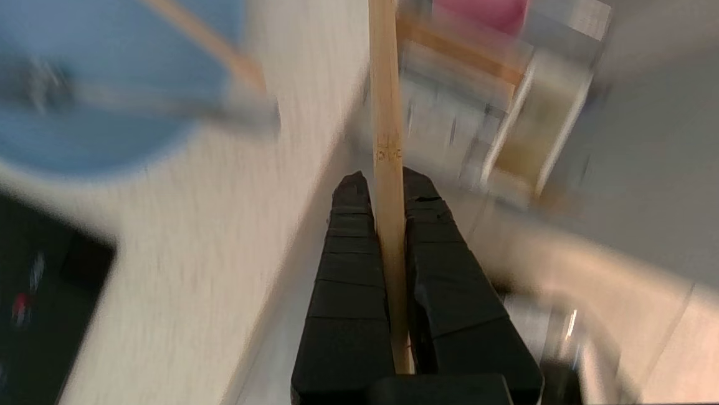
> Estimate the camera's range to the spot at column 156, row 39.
I'd say 0.256 meters.
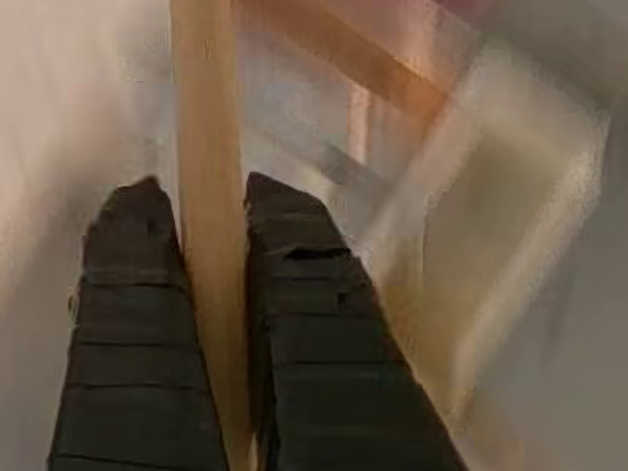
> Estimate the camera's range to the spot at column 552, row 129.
I'd say 0.565 meters.
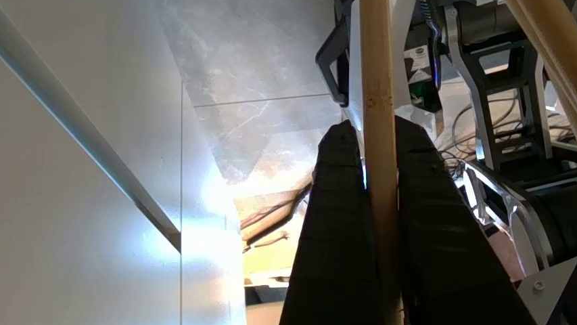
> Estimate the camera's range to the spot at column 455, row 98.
I'd say 1.210 meters.
